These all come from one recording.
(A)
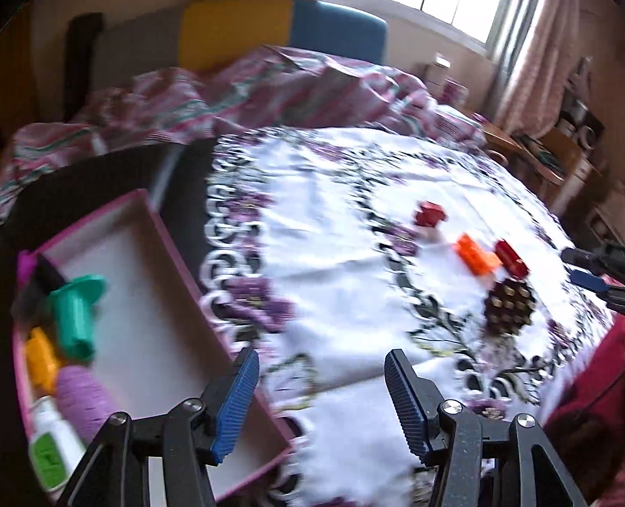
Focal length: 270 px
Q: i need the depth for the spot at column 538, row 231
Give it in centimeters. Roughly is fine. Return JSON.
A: {"answer_cm": 42}
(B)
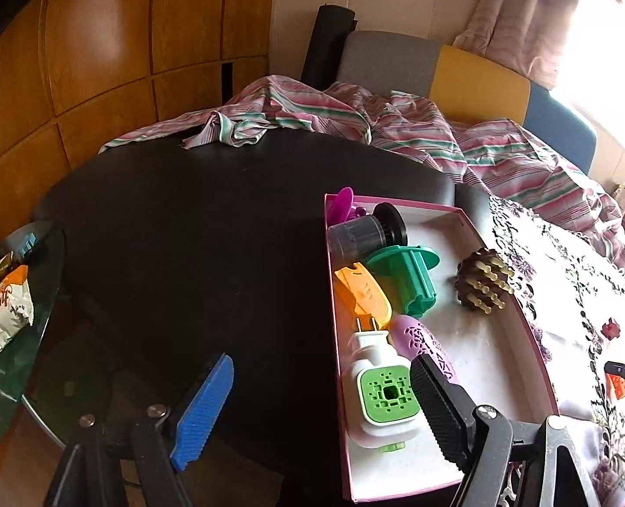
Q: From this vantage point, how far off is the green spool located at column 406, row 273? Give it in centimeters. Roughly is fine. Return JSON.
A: {"answer_cm": 22}
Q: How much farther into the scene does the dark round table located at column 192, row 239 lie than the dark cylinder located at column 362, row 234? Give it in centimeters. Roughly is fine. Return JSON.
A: {"answer_cm": 5}
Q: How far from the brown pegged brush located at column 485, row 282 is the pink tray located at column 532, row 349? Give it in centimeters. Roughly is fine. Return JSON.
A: {"answer_cm": 8}
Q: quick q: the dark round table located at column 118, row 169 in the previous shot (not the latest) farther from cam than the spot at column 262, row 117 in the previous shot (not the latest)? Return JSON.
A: {"answer": false}
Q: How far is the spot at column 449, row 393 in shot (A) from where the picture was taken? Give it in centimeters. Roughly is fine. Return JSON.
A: {"answer_cm": 18}
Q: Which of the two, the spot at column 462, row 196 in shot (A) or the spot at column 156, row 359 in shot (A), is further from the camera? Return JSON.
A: {"answer": "spot at column 462, row 196 in shot (A)"}
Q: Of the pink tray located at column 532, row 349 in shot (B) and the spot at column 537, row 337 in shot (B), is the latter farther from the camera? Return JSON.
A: {"answer": true}
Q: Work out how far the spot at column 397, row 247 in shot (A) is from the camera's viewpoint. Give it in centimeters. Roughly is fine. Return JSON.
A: {"answer_cm": 30}
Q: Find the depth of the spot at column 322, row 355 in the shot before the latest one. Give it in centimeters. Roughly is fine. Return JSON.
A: {"answer_cm": 19}
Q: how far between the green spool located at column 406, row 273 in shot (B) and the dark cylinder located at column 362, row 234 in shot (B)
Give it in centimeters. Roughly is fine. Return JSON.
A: {"answer_cm": 5}
